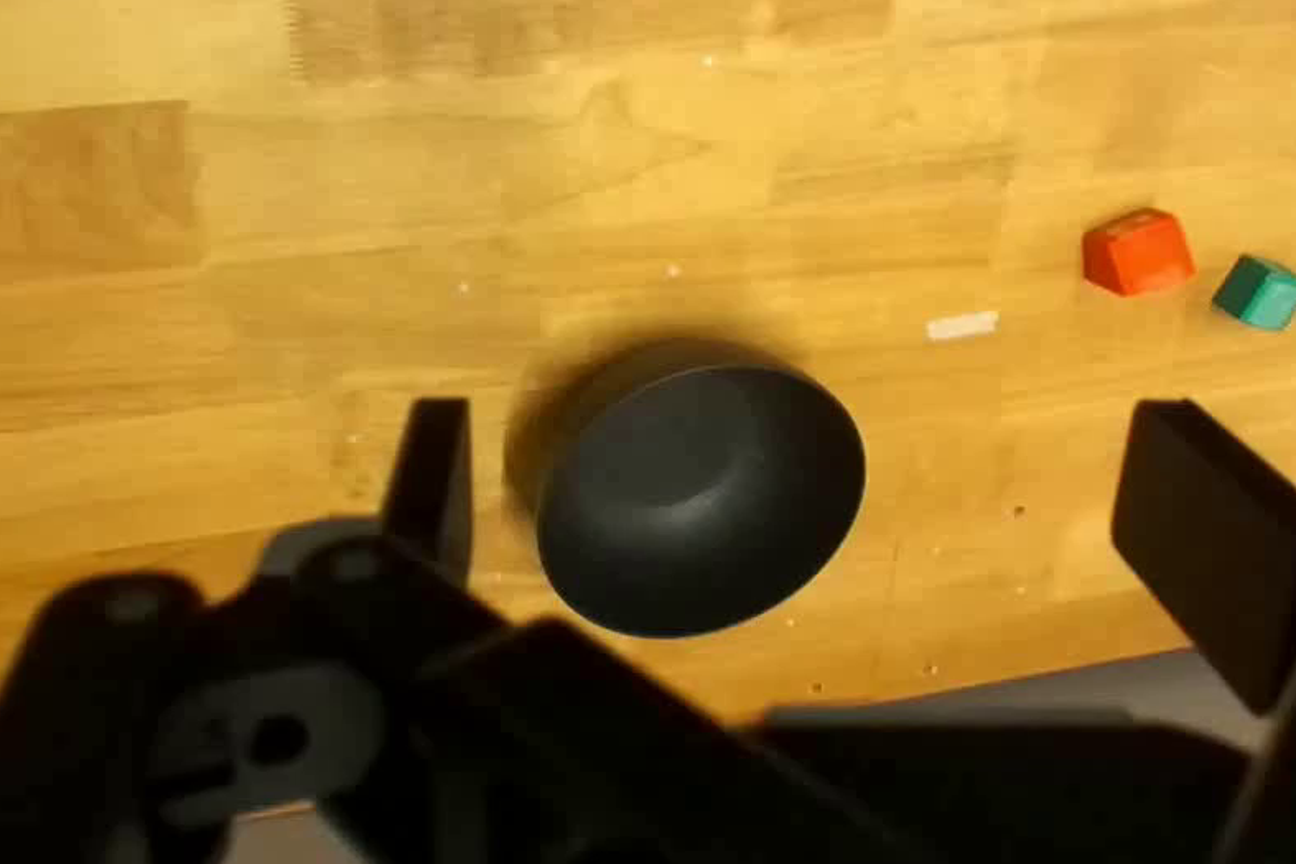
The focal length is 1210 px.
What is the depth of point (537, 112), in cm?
53.5
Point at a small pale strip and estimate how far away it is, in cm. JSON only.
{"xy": [962, 325], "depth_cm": 64.1}
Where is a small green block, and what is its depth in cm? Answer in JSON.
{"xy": [1262, 295], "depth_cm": 66.3}
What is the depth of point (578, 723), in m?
0.085
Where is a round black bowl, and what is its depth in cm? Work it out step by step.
Pixel: (703, 499)
Edges: (539, 557), (862, 442)
Size in the image = √((862 - 539)² + (557 - 442)²) = 343 px
True size ≈ 17.4 cm
Depth = focal length · true size / size in the image = 1210 · 17.4 / 343 = 61.4 cm
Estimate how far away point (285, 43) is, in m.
0.498
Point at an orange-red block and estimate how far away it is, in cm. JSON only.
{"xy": [1138, 252], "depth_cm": 62.7}
